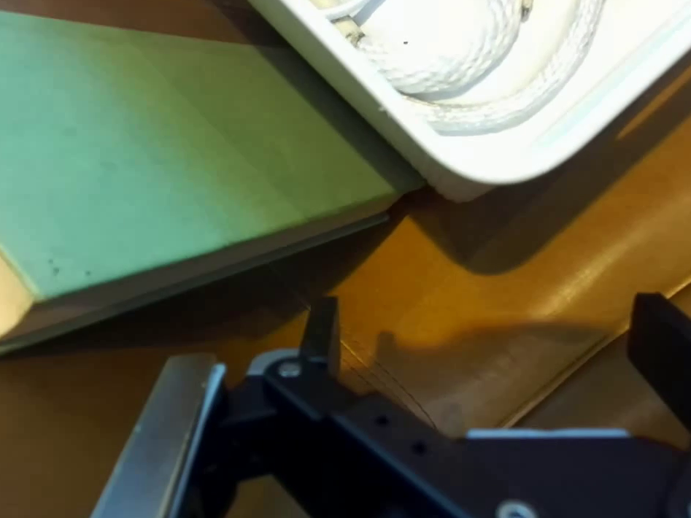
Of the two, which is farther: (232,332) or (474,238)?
(474,238)

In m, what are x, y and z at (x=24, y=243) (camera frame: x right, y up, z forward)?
(-0.078, 0.004, 0.137)

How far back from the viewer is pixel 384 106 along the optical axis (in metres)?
0.163

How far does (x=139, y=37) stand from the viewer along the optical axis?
0.724 ft

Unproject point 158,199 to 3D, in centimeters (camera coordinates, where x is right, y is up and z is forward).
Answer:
(-5.8, 1.9, 17.2)

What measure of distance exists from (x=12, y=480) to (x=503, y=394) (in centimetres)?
21.8

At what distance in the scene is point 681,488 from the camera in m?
0.070

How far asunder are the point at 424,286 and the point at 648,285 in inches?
4.63

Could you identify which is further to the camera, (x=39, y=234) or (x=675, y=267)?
(x=675, y=267)

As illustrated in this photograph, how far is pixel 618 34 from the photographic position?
285 mm

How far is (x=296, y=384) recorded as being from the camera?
0.111 metres

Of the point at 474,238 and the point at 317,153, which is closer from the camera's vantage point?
the point at 317,153

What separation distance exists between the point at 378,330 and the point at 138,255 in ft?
0.520

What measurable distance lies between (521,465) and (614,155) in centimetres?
24.4

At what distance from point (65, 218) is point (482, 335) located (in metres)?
0.205

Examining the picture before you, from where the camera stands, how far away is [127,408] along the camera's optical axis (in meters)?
0.159

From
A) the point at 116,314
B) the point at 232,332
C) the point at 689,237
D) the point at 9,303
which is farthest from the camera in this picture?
the point at 689,237

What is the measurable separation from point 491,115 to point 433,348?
0.132m

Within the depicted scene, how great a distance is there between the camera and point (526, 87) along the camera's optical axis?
0.942 ft

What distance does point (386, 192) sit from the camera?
0.254 m

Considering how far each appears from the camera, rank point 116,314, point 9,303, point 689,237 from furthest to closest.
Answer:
point 689,237 > point 116,314 > point 9,303

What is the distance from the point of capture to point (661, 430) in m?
0.261

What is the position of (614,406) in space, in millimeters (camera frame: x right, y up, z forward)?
(139, -77, 267)
